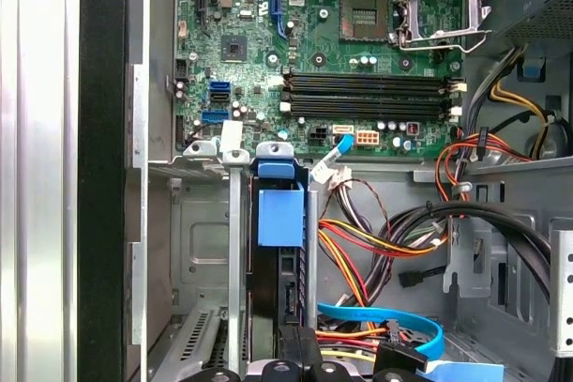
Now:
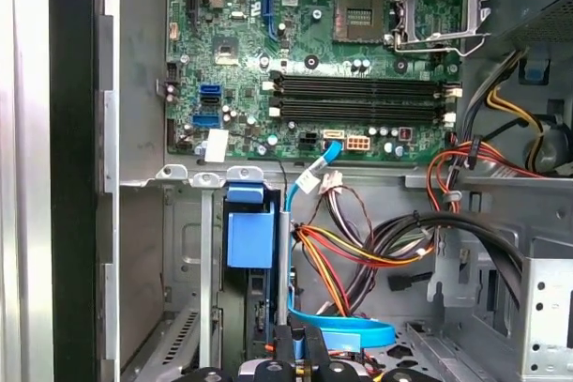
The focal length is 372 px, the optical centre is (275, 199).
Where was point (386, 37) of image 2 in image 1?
[391, 35]
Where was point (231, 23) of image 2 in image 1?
[239, 22]
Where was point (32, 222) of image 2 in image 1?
[32, 225]
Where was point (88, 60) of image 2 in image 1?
[119, 32]
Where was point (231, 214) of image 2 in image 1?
[261, 191]
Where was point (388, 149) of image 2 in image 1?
[397, 144]
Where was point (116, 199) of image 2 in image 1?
[145, 175]
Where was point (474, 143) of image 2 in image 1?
[482, 134]
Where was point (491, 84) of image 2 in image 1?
[494, 79]
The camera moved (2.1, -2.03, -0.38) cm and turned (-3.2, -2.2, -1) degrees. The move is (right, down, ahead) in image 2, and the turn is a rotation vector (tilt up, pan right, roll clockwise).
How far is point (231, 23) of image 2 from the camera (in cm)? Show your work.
Same point in image 1: (239, 22)
Lens distortion: small
With the camera's turn undone = (239, 22) rotated by (3.2, 2.2, 1) degrees = (256, -4)
Disparity in y = -4 - 23 = -27 px
Pixels from centre = -4 - 199 = -203 px
Depth = (focal length * move down - pixels from centre * move ahead) / disparity = (372 * (-2.03) - (-203) * (-0.38)) / (-27) = (-755.16 - 77.14) / (-27) = -832.3 / (-27) = 30.8 cm
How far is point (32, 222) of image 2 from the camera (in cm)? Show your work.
Same point in image 1: (32, 225)
Lens distortion: small
With the camera's turn undone = (32, 225) rotated by (3.2, 2.2, 1) degrees = (52, 200)
Disparity in y = 200 - 222 = -22 px
Pixels from centre = 200 - 199 = 1 px
Depth = (focal length * move down - pixels from centre * move ahead) / disparity = (372 * (-2.03) - 1 * (-0.38)) / (-22) = (-755.16 - (-0.38)) / (-22) = -754.78 / (-22) = 34.3 cm
